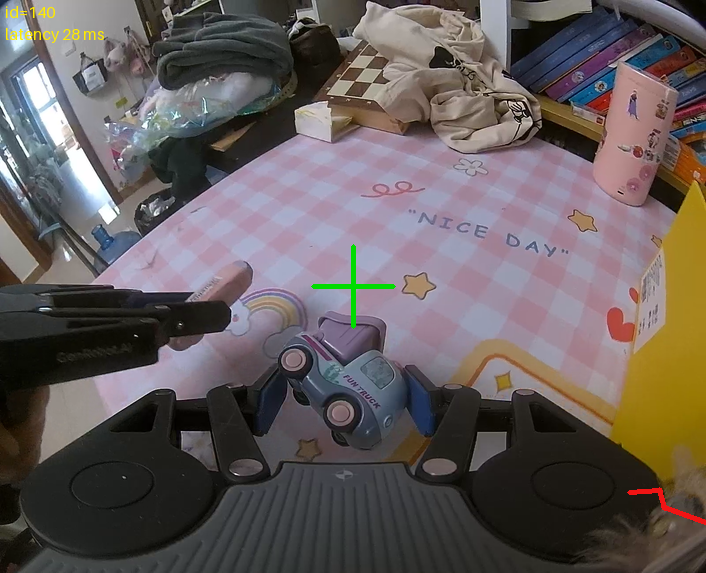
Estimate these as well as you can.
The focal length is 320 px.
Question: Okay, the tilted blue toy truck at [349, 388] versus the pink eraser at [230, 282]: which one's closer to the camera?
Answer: tilted blue toy truck

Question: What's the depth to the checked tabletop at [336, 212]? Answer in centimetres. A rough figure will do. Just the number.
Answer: 32

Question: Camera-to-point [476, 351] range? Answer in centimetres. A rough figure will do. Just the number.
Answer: 21

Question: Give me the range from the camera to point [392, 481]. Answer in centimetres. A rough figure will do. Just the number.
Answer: 5

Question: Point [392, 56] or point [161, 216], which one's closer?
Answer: point [392, 56]

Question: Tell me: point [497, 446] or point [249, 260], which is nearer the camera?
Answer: point [497, 446]

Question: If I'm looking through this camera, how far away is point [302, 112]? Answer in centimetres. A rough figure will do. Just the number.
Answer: 42

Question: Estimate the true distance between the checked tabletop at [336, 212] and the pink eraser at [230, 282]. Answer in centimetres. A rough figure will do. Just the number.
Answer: 16

